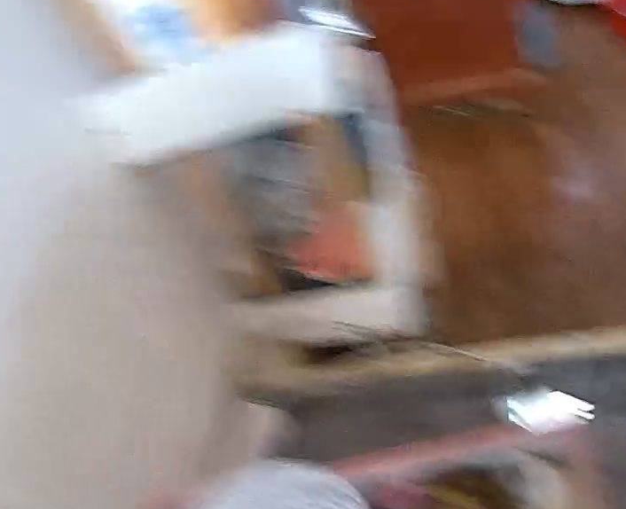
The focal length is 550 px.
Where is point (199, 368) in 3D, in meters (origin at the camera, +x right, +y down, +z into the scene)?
(-0.102, 0.102, 0.477)

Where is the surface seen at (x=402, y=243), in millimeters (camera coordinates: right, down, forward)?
(124, -18, 757)

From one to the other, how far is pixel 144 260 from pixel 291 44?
204 mm

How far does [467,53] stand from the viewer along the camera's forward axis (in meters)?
1.228

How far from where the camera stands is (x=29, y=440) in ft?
0.838

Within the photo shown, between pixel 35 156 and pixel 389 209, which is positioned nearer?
pixel 35 156

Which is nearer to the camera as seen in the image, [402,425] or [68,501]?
[68,501]

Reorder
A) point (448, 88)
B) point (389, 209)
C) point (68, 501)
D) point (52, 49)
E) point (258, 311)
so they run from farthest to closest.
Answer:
point (448, 88)
point (389, 209)
point (258, 311)
point (52, 49)
point (68, 501)

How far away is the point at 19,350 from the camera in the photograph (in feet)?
0.873

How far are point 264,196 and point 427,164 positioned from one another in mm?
882

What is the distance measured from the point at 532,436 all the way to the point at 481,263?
78.5 centimetres

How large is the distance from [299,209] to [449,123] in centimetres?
92.2

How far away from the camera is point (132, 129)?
0.420 m

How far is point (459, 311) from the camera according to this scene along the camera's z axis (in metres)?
1.086

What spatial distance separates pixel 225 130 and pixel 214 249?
183mm

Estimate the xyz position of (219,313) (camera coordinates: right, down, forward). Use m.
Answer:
(-0.094, 0.059, 0.542)

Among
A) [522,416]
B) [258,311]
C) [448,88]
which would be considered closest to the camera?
[522,416]

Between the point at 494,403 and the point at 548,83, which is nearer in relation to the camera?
the point at 494,403

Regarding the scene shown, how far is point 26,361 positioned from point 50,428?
0.042m

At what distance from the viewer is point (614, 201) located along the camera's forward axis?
3.857ft

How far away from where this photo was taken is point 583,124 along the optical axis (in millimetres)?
1387

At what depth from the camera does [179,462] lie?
0.405m

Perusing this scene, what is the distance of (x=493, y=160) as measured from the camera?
1367mm
